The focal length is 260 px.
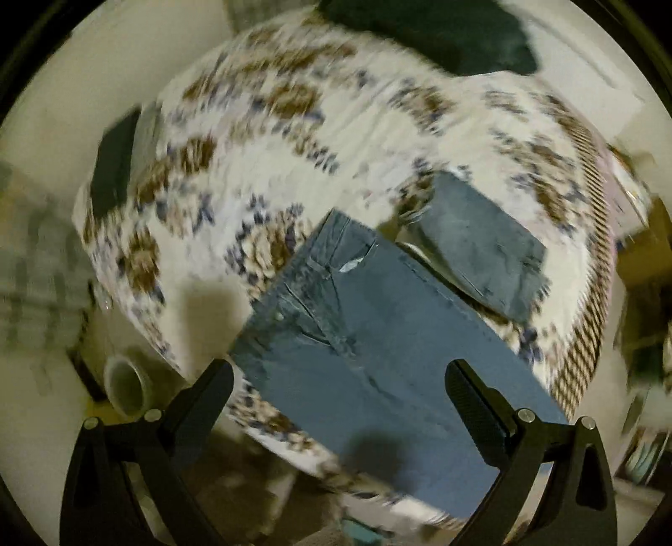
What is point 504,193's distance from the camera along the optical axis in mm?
505

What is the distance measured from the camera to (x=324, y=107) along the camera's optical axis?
1.754 feet

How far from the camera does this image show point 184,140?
514 millimetres

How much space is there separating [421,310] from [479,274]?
5.01 inches

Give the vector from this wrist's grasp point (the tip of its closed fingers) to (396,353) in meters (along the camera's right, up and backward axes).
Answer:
(0.099, -0.088, -0.314)

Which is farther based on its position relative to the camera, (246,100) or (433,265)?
(246,100)

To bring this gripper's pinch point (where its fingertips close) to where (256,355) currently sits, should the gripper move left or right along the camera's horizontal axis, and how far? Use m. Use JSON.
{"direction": "left", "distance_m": 0.158}

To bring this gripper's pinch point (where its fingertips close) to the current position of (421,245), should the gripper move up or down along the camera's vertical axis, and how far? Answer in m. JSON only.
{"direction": "up", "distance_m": 0.102}

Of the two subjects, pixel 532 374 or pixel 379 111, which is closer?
pixel 532 374

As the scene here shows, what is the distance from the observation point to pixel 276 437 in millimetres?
447

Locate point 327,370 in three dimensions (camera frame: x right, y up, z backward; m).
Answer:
(-0.024, -0.154, -0.448)

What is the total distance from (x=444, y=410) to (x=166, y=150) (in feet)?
2.963

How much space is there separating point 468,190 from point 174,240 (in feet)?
2.089

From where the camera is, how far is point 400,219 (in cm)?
48.5

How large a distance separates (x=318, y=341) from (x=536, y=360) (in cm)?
47.8

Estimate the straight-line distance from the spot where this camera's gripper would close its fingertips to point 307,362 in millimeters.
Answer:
343

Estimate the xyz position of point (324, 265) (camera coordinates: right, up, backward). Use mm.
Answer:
(-30, 36, -472)

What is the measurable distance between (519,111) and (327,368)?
99.9 centimetres

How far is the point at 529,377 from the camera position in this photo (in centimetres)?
42.5

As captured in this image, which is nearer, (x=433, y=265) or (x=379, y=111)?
(x=433, y=265)

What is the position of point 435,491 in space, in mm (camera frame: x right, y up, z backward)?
(208, -455, -403)

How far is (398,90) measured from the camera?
55.3 centimetres

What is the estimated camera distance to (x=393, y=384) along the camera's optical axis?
437 mm

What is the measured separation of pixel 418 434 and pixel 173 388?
96.6 cm

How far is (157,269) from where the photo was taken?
48.7cm
